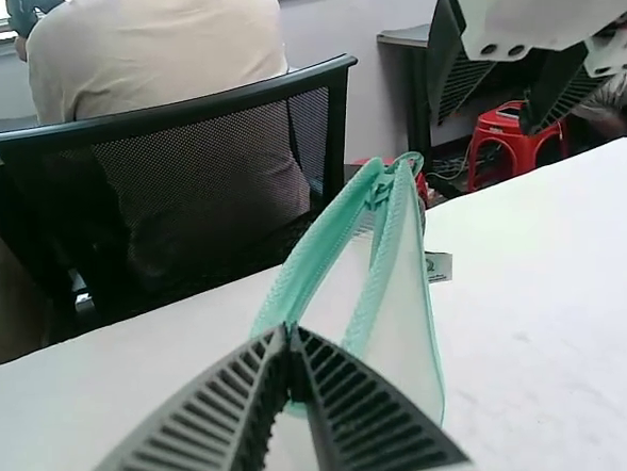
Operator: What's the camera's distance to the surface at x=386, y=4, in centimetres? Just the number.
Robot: 190.7
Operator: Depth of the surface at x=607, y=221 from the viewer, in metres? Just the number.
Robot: 0.409
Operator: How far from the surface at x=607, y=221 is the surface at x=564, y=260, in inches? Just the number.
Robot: 2.8
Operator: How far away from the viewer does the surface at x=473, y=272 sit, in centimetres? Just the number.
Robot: 37.8
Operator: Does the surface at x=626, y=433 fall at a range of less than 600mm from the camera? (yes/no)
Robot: Yes
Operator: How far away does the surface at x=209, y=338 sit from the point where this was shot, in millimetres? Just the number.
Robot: 357
